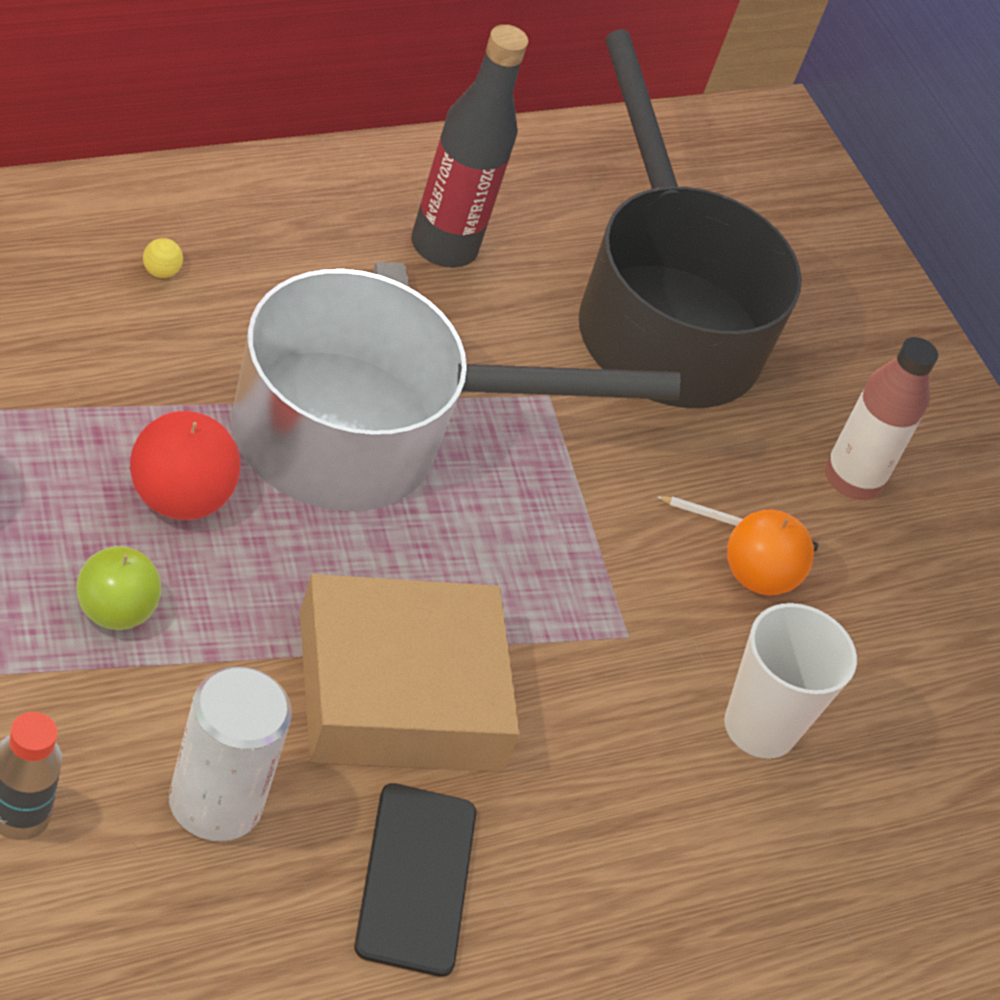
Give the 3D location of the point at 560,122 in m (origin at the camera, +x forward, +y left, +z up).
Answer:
(2.367, -0.055, 0.344)

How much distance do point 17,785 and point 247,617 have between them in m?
0.270

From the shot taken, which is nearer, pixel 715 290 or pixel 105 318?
pixel 105 318

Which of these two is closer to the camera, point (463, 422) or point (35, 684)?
point (35, 684)

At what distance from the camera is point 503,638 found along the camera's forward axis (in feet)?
6.242

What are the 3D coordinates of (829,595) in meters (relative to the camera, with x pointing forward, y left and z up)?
(2.075, -0.263, -0.076)

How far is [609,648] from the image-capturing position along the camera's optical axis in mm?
1986

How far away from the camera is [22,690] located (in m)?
1.833

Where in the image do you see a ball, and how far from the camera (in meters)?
[163,258], 2.098 meters

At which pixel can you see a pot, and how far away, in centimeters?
(373, 382), 209.8 centimeters

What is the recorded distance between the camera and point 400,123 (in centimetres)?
254.9

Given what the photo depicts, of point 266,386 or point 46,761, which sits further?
point 266,386

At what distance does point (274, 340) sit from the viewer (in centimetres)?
206.3

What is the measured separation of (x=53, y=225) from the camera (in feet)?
6.991

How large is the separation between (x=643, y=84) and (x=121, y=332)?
1.685 feet

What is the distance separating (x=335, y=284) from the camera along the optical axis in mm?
2048

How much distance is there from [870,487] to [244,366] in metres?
0.532

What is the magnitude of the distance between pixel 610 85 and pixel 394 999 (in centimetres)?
117.4

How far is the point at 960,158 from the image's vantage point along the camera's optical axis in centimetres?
228.0
